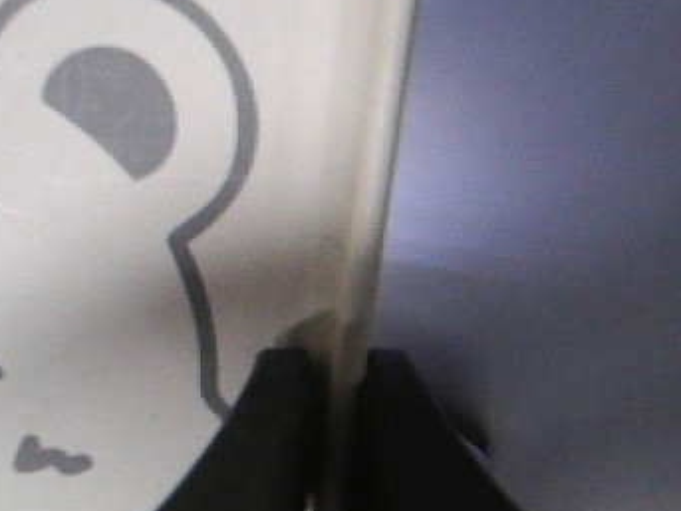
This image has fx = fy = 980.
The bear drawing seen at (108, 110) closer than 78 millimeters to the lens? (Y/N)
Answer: N
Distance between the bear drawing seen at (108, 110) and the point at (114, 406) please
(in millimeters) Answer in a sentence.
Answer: The distance from the bear drawing seen at (108, 110) to the point at (114, 406) is 39 millimeters.
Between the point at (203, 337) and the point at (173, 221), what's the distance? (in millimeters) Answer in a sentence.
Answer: The real-world distance between the point at (203, 337) and the point at (173, 221) is approximately 16 millimeters.
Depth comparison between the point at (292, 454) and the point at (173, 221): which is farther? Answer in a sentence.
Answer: Of the point at (292, 454) and the point at (173, 221), the camera is farther from the point at (173, 221).
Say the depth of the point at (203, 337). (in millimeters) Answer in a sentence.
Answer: The point at (203, 337) sits 125 millimeters from the camera.
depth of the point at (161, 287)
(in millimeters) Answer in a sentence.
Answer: The z-distance from the camera to the point at (161, 287) is 123 millimeters.
